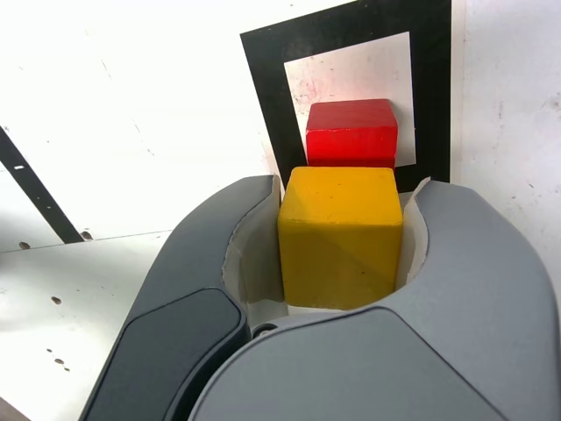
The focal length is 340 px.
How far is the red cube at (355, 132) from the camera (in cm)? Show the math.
Physical span ~ 4.0 cm
Endpoints: (306, 131), (398, 133)
Apparent span = sqrt((398 - 306)**2 + (133 - 131)**2) = 92 px
Depth = focal length * physical span / apparent span = 340 * 4.0 / 92 = 14.8 cm
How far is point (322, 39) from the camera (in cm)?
16.7
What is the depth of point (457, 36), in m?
0.159
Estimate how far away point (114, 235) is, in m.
0.262
